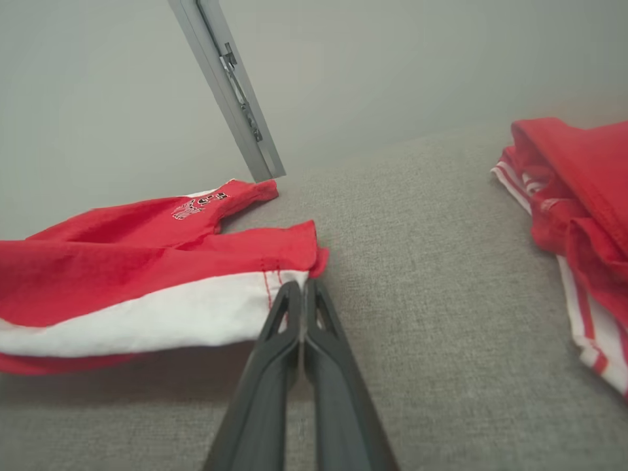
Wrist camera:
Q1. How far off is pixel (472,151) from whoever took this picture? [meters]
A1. The depth is 0.288m.

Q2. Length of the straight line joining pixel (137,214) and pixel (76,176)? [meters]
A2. Straight line: 0.610m.

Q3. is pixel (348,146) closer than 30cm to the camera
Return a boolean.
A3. false

